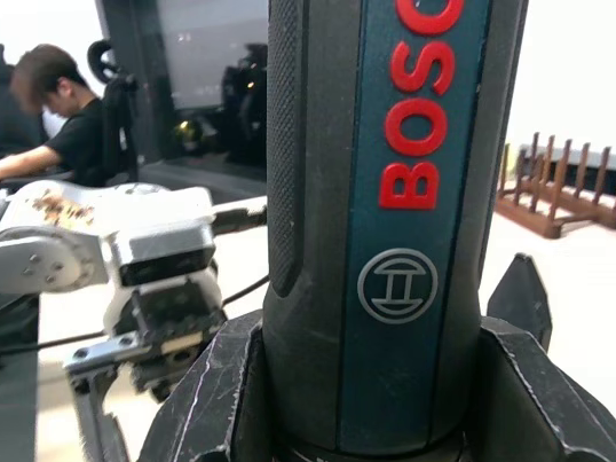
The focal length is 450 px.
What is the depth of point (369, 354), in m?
0.066
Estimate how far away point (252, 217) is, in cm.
22.7
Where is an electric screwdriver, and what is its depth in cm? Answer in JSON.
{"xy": [391, 92], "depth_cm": 5.8}
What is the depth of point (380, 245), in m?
0.062
